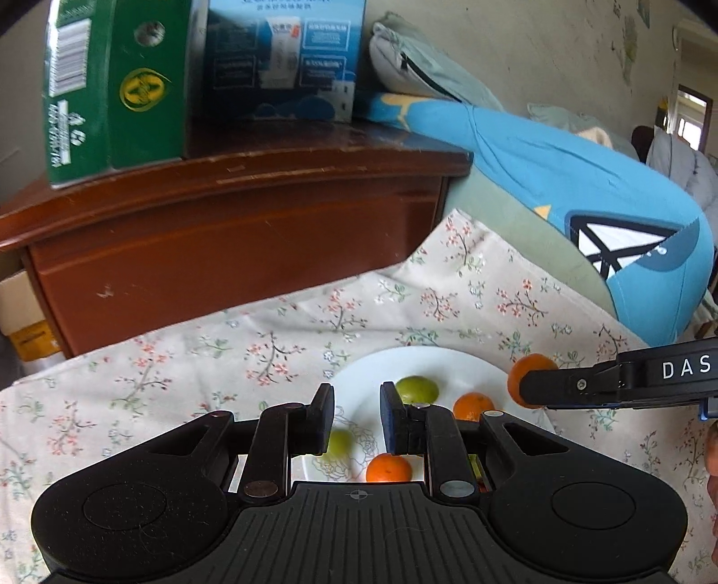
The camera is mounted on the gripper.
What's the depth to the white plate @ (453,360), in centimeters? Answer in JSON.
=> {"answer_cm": 30.5}
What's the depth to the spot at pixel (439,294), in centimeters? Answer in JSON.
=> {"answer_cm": 40.2}
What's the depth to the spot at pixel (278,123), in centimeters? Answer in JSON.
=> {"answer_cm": 40.0}
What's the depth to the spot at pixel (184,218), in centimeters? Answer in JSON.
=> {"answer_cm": 23.8}
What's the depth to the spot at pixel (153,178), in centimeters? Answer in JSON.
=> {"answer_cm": 19.3}
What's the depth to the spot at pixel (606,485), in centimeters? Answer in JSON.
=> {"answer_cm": 5.1}
